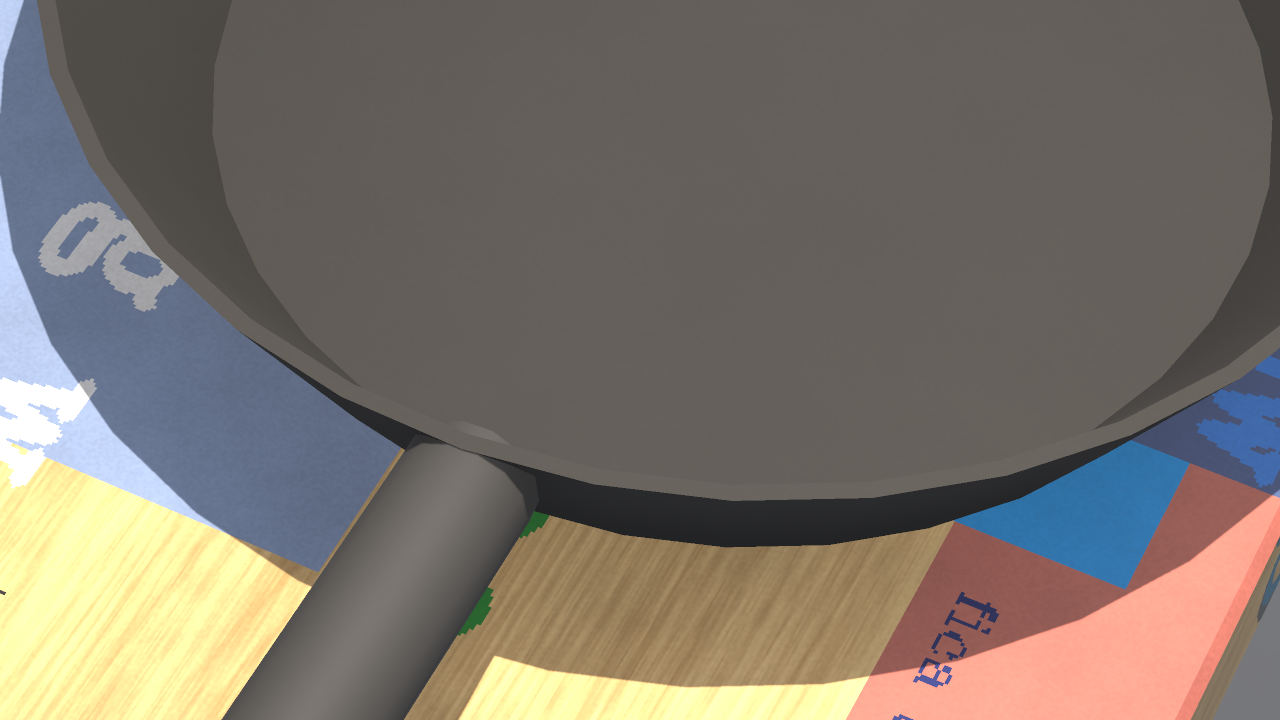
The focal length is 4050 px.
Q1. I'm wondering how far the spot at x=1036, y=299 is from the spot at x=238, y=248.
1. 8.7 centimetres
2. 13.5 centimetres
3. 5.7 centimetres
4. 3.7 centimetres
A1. 2. 13.5 centimetres

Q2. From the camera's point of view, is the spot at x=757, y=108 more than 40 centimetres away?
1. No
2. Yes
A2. 2. Yes

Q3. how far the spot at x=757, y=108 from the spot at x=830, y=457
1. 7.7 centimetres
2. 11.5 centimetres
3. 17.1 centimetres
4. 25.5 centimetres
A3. 1. 7.7 centimetres

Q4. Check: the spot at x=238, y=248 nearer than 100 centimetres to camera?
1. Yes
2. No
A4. 1. Yes

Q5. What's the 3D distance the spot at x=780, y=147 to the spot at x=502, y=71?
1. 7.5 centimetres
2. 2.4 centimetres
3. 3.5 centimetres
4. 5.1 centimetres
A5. 4. 5.1 centimetres

